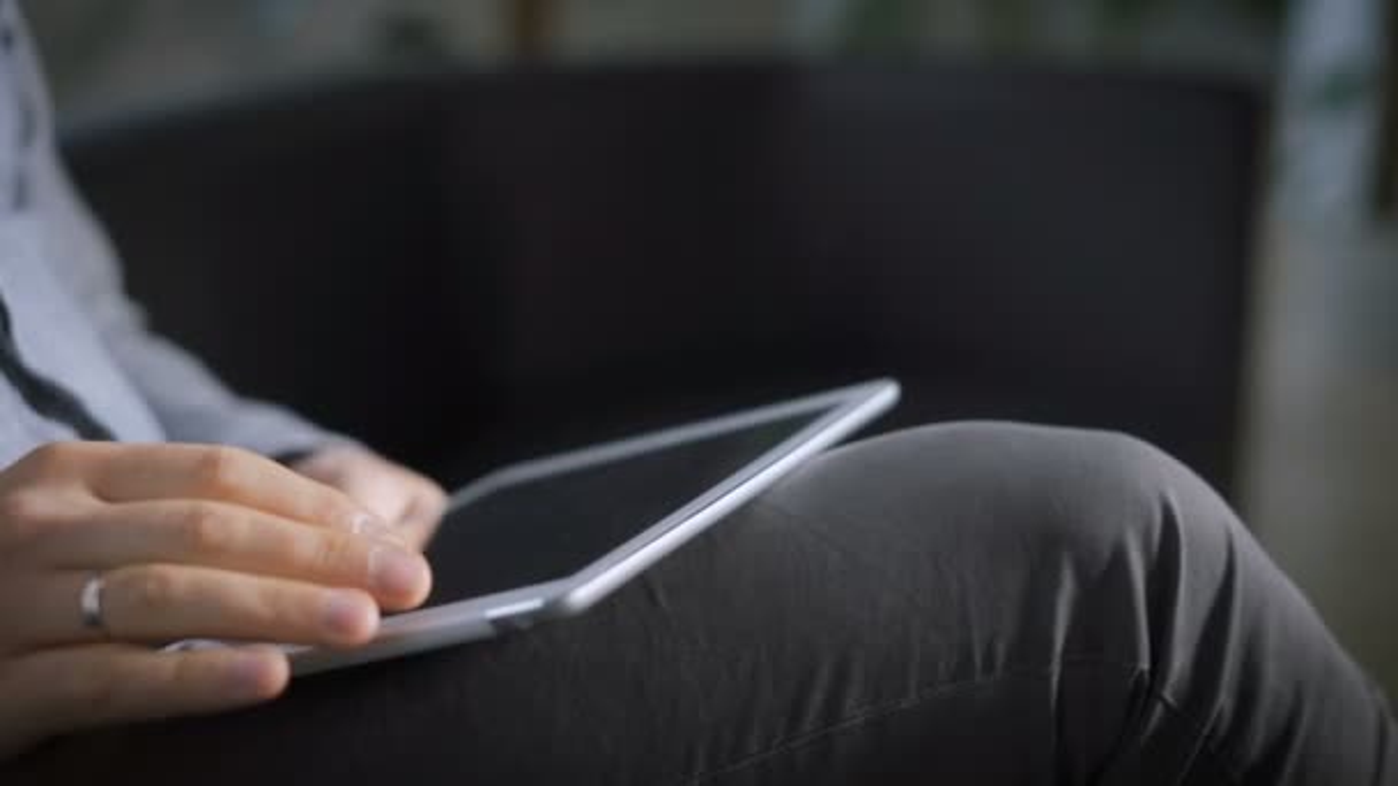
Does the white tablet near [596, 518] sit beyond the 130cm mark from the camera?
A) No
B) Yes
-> A) No
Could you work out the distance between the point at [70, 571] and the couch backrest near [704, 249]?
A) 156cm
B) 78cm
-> B) 78cm
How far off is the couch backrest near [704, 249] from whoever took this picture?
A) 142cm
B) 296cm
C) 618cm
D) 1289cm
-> A) 142cm
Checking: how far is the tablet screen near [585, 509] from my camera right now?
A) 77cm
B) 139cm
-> A) 77cm
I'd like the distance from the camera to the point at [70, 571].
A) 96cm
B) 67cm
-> B) 67cm
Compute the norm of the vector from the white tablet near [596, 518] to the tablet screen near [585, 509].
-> 2cm
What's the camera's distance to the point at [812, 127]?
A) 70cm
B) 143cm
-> B) 143cm
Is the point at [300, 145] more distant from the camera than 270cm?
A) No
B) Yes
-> A) No
